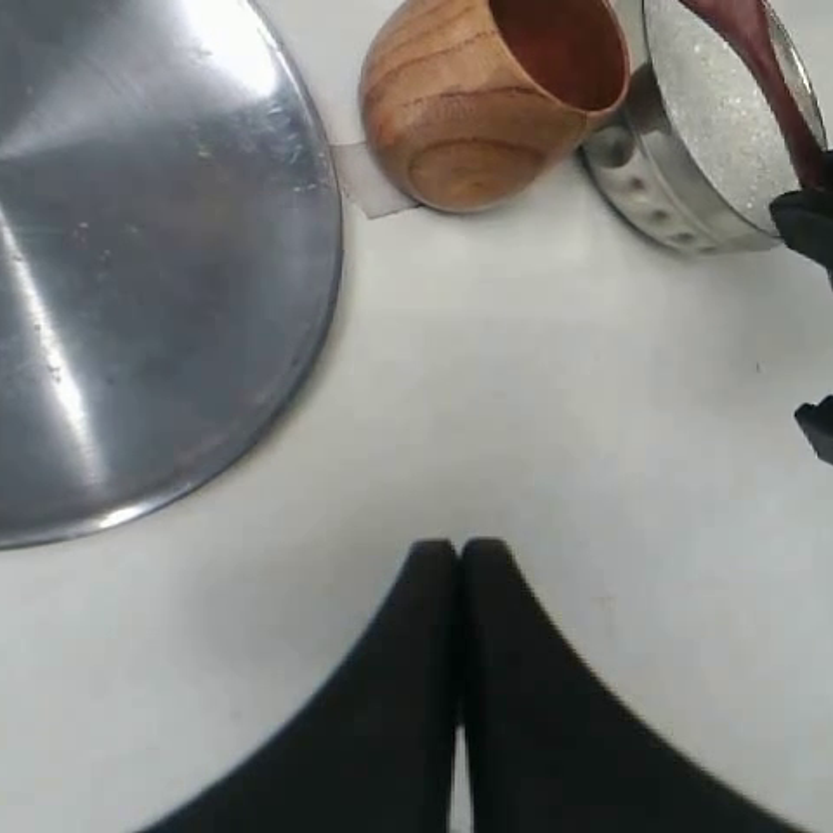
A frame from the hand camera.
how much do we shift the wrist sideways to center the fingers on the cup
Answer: Close to 0.4 in to the right.
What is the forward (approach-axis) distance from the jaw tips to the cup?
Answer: Close to 6.9 in.
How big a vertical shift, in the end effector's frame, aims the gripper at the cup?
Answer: Go 2.4 in up.
